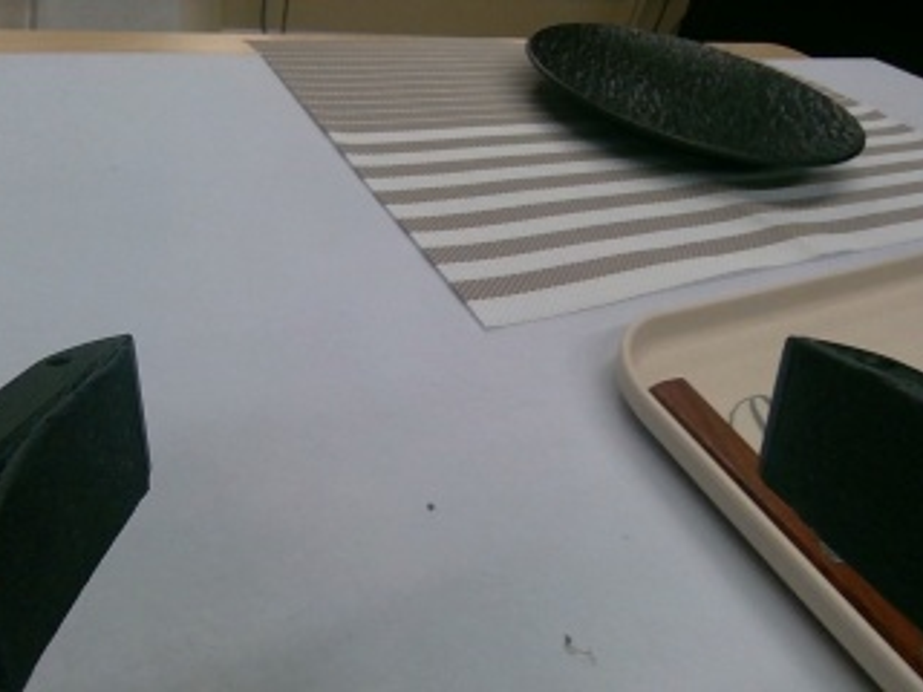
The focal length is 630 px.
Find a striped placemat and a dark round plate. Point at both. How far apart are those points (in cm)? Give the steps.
Striped placemat: pixel (584, 217), depth: about 28.9 cm
Dark round plate: pixel (693, 93), depth: about 42.2 cm
Offset across the image: about 16.2 cm
Depth offset = 42.2 - 28.9 = 13.3 cm
Distance = sqrt(offset across the image^2 + depth offset^2) = sqrt(16.2^2 + 13.3^2) = 21.0 cm
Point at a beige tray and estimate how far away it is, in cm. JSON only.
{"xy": [696, 358], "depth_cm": 22.2}
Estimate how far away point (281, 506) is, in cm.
16.1
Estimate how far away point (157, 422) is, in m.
0.174
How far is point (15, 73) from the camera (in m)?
0.315
